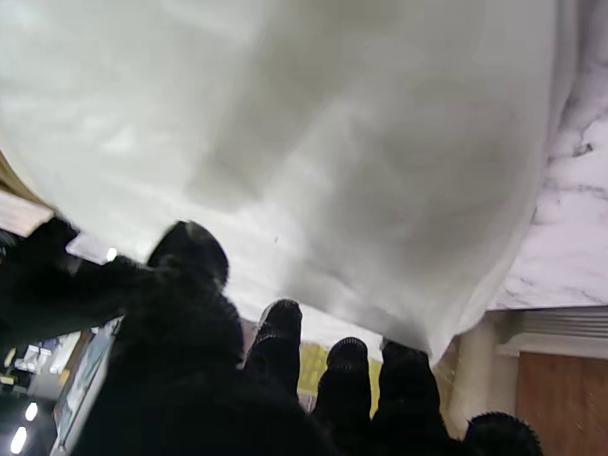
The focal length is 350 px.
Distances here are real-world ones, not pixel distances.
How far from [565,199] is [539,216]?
3.0 centimetres

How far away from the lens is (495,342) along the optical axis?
498 mm

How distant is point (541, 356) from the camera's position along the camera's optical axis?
439 mm

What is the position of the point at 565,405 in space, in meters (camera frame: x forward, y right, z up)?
(0.393, 0.328, -0.221)

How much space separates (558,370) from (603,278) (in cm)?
16.6

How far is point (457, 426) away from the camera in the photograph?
0.479 metres

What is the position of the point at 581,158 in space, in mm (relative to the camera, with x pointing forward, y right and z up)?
(204, 176, 44)

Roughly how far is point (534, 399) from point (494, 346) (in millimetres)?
90

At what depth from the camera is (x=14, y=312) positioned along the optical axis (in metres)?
0.276

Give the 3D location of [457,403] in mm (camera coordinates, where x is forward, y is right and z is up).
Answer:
(494, 233, -266)

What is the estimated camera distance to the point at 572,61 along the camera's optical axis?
0.512ft

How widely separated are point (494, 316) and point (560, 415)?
15.6 centimetres

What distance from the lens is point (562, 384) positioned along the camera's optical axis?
40.4 centimetres

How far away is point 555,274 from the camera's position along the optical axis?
13.48 inches

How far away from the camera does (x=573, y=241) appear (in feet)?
0.929

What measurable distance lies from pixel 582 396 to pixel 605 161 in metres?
0.343

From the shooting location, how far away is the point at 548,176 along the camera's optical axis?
0.225 m

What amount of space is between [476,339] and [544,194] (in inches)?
14.06
